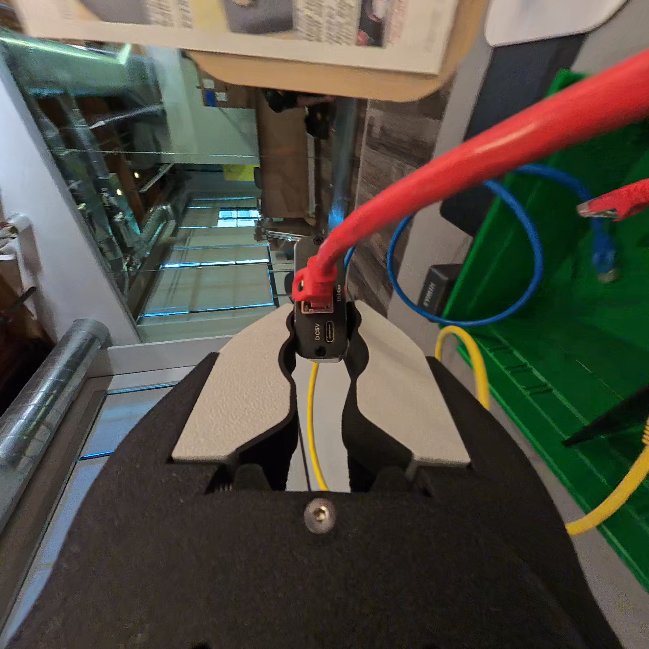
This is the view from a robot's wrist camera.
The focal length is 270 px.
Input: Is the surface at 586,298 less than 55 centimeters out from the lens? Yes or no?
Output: Yes.
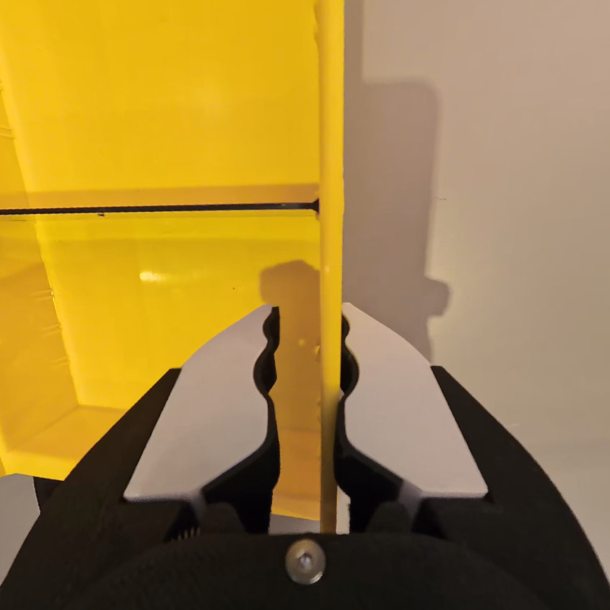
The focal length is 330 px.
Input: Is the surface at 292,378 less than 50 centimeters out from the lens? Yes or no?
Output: Yes.
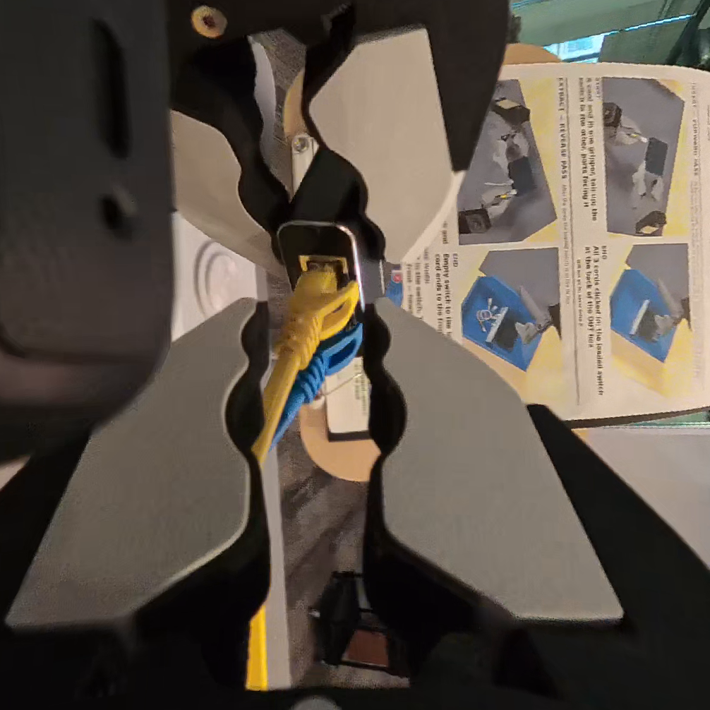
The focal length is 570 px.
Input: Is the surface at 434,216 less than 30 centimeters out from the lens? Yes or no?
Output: Yes.
